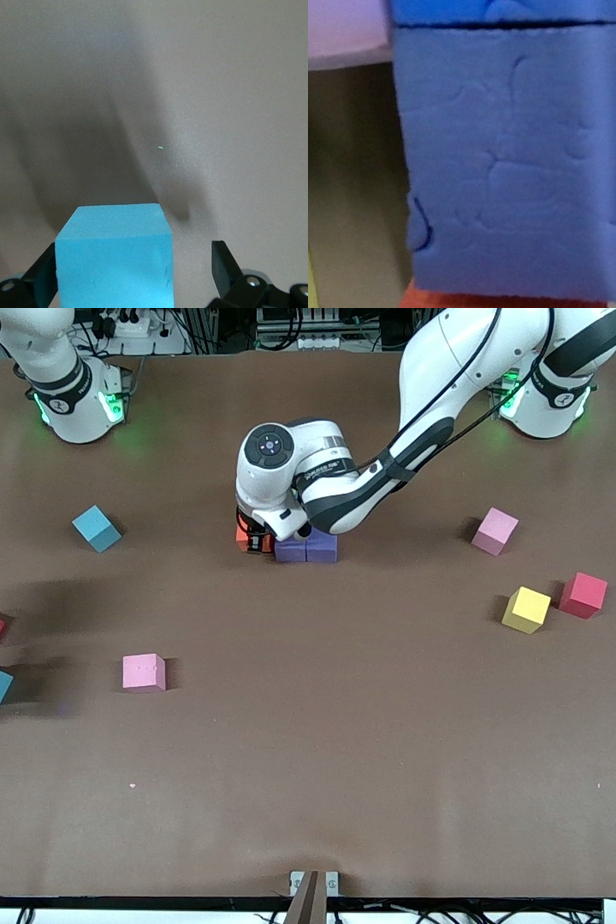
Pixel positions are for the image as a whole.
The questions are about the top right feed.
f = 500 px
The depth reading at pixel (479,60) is 4.2 inches.
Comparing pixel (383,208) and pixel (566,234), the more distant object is pixel (383,208).
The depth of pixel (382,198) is 7.3 inches.
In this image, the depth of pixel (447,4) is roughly 4.2 inches.
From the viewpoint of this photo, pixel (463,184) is 4.5 inches away.
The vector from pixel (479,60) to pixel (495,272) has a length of 1.9 inches.
